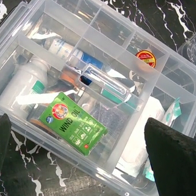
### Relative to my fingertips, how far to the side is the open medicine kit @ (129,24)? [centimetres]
Should be 5.6 centimetres to the right.

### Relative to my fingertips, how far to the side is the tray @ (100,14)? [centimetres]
Should be 2.5 centimetres to the right.

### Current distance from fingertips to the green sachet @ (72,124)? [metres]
0.060 metres away.

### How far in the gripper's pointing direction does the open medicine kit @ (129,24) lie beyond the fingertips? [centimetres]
About 13.5 centimetres along the axis.

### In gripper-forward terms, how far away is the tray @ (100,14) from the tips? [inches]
Roughly 5.7 inches.

